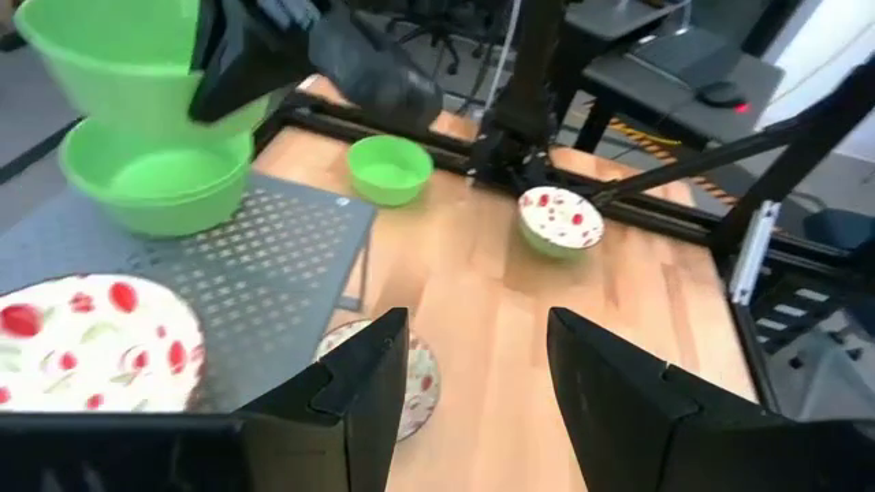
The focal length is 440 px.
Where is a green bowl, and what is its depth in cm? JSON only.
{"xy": [390, 163], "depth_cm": 68.1}
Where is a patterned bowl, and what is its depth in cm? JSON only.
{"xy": [101, 336], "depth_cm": 24.7}
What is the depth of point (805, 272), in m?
0.710
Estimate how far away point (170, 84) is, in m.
0.217
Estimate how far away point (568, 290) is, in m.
0.597
